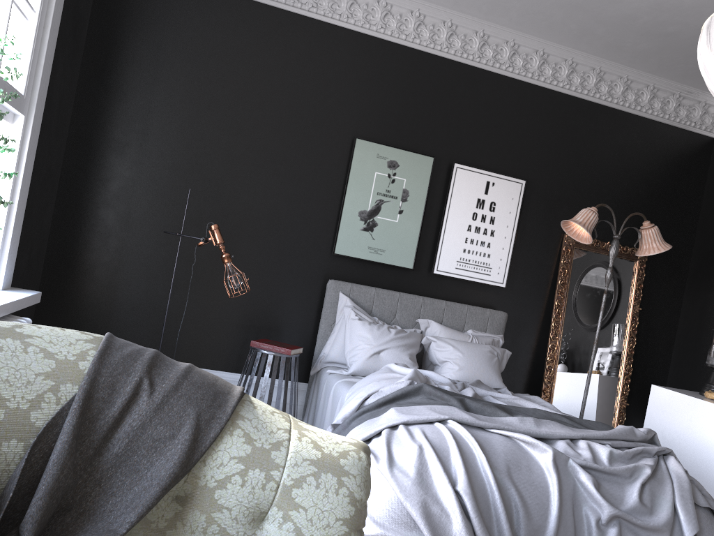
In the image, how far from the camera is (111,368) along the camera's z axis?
1.36 metres

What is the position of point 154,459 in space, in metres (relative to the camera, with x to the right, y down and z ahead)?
(-0.44, 0.39, 1.33)

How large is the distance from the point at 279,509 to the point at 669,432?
5208mm

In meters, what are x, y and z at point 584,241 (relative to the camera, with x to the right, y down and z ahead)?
(2.04, -0.34, 5.53)

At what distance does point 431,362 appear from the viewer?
17.5ft

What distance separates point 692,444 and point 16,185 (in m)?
5.52

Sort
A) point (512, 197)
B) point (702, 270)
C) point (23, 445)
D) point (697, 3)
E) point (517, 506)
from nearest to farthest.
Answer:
point (23, 445)
point (517, 506)
point (697, 3)
point (512, 197)
point (702, 270)

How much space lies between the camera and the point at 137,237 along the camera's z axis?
5178mm

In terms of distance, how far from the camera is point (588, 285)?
245 inches

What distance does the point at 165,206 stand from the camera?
5.22 meters

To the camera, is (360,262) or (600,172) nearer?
(360,262)

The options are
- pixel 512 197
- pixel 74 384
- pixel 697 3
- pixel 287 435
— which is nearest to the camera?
pixel 74 384

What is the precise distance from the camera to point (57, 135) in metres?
4.69

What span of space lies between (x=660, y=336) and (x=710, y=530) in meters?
3.56

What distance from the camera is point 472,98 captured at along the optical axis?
19.2ft

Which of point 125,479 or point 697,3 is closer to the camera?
point 125,479

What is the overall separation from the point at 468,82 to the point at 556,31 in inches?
35.0

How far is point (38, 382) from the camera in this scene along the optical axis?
4.03 feet

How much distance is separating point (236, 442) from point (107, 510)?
313 mm

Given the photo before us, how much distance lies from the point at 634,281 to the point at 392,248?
2.62 metres

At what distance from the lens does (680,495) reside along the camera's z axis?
3.32m

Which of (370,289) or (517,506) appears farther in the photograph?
(370,289)

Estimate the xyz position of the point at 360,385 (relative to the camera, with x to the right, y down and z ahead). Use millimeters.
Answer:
(26, 722, 4248)
